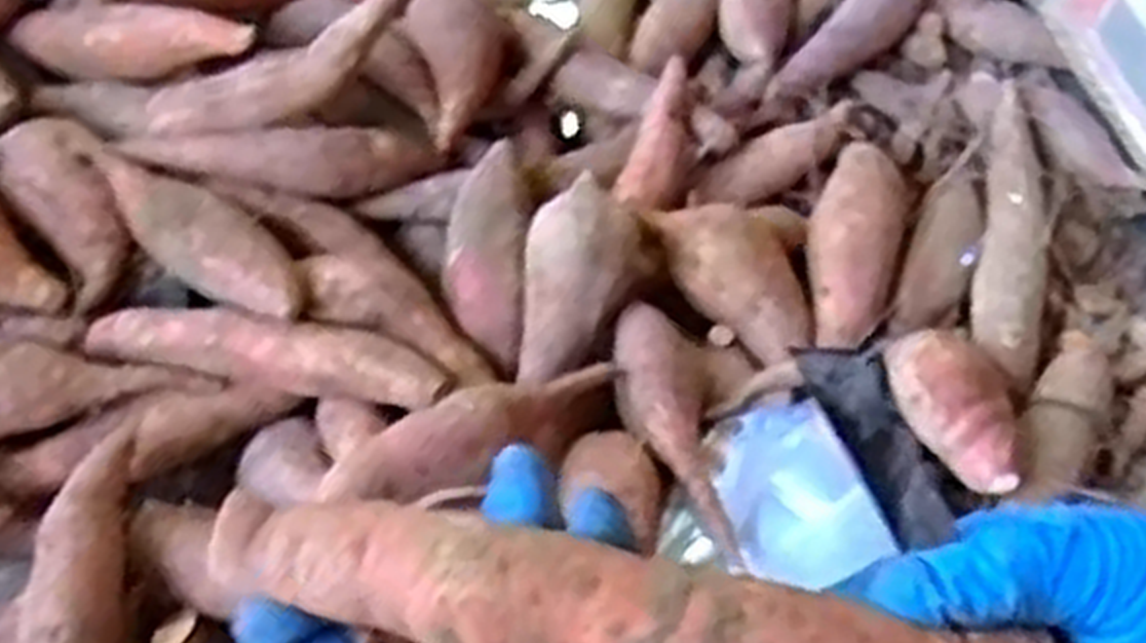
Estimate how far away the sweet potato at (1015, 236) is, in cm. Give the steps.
Edges: (1017, 84), (990, 354)
Real size ≈ 11.5 cm
Size in the image = sqrt((1017 - 990)^2 + (354 - 84)^2) = 271 px
Focal length ≈ 1510 px
Depth = focal length * real size / size in the image = 1510 * 11.5 / 271 = 64.1 cm
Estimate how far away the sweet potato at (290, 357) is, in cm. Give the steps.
Edges: (90, 325), (451, 383)
Real size ≈ 13.7 cm
Size in the image = sqrt((451 - 90)^2 + (383 - 325)^2) = 366 px
Depth = focal length * real size / size in the image = 1510 * 13.7 / 366 = 56.5 cm
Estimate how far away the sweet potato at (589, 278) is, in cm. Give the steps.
Edges: (634, 211), (519, 381)
Real size ≈ 7.8 cm
Size in the image = sqrt((634 - 519)^2 + (381 - 211)^2) = 205 px
Depth = focal length * real size / size in the image = 1510 * 7.8 / 205 = 57.5 cm
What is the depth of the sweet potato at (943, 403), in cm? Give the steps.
Edges: (930, 328), (986, 496)
Real size ≈ 6.7 cm
Size in the image = sqrt((986 - 930)^2 + (496 - 328)^2) = 177 px
Depth = focal length * real size / size in the image = 1510 * 6.7 / 177 = 57.2 cm
